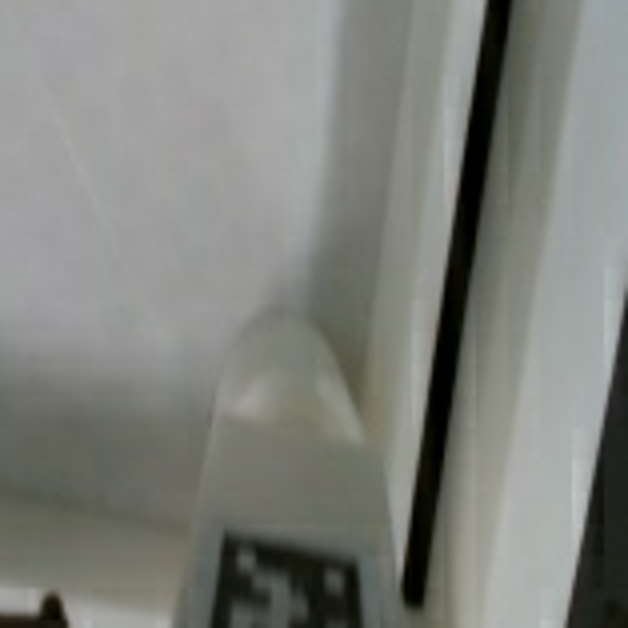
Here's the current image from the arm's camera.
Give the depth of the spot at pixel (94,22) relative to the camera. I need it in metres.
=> Approximately 0.135 m.
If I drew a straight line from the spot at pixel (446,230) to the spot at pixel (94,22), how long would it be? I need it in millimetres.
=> 79 mm
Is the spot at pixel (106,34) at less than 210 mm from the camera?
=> yes
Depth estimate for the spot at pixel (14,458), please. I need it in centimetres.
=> It's about 14.4 cm away.
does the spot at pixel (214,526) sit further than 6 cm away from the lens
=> yes
